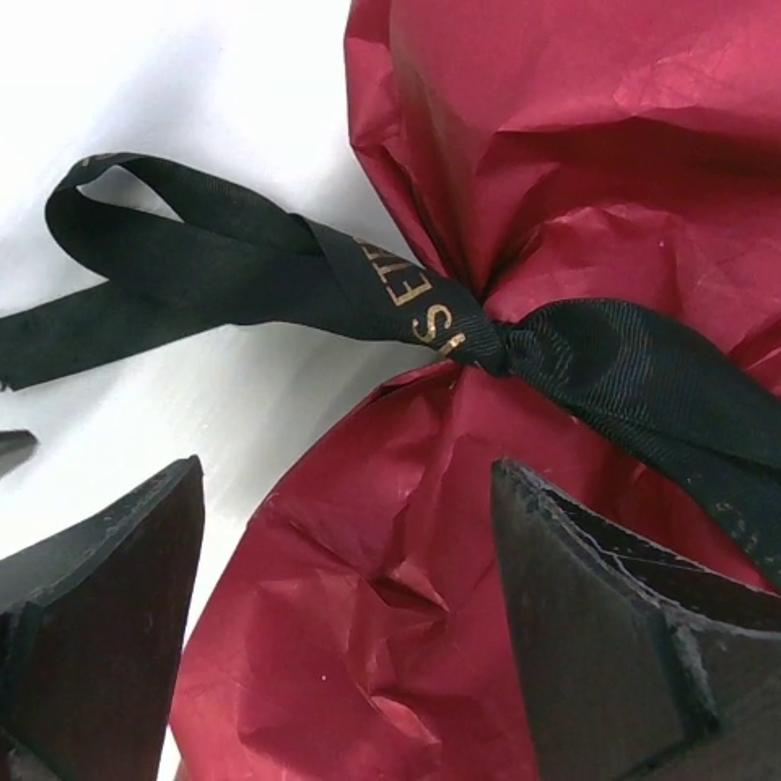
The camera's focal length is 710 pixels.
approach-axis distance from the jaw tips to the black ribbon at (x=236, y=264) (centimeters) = 7.2
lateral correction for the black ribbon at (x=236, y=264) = left
